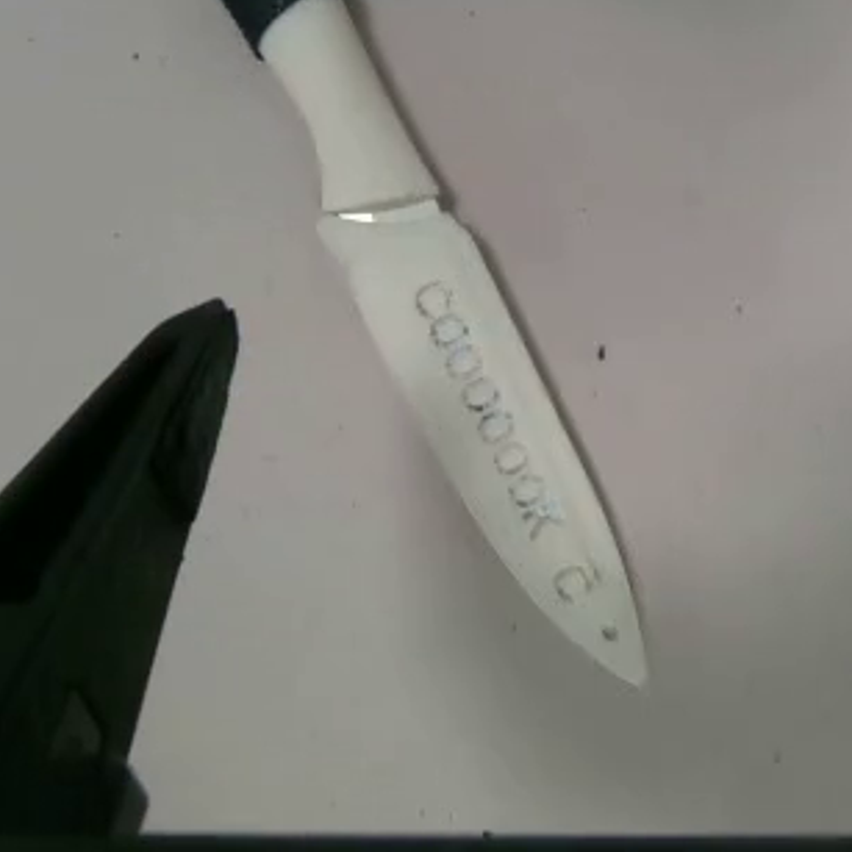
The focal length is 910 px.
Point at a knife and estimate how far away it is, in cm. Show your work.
Position in the image: (431, 306)
Edge pixels: (354, 289), (464, 232)
Size in pixels = √((464 - 354)² + (289 - 232)²) = 124 px
True size ≈ 2.5 cm
Distance from the camera = focal length · true size / size in pixels = 910 · 2.5 / 124 = 18.3 cm
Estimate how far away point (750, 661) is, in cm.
17.8
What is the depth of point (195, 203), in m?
0.18
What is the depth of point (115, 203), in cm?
18.2
